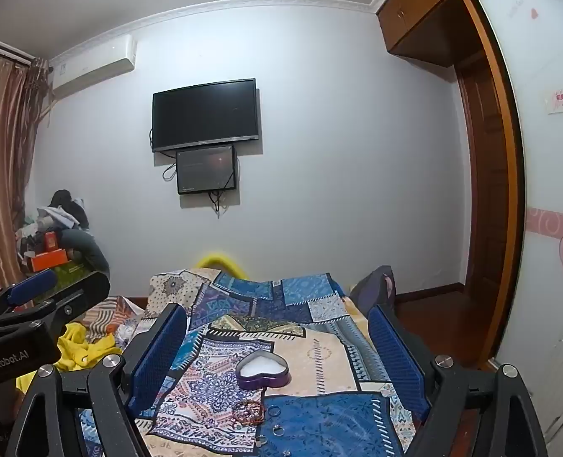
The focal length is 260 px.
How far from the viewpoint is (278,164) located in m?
1.697

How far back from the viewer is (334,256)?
1810mm

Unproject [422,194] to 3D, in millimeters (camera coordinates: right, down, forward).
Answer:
(1101, -274, 1797)

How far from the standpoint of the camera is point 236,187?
1.698m

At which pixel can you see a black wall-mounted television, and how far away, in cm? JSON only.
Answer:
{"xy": [206, 115], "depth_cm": 155.1}

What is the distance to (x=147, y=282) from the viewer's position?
1737 mm

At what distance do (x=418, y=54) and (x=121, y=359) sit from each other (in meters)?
2.398

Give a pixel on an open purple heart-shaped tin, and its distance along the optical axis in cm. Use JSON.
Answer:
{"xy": [262, 371], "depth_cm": 45.3}

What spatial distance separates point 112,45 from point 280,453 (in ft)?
8.072

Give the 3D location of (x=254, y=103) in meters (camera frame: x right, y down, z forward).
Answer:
(-0.172, -0.833, 1.566)

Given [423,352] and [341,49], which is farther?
[341,49]

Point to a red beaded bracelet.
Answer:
(248, 413)

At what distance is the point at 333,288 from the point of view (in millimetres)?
995

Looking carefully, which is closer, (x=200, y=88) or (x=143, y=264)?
(x=200, y=88)

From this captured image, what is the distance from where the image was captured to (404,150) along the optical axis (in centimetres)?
174.0

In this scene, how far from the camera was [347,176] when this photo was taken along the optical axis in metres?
1.738

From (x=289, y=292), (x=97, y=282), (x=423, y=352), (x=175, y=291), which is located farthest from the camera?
(x=289, y=292)

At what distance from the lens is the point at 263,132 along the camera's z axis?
5.441ft

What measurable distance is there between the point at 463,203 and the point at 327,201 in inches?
49.89

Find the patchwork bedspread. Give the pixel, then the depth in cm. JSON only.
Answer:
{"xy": [325, 444], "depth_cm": 26.1}

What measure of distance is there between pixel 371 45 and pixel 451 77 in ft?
2.682
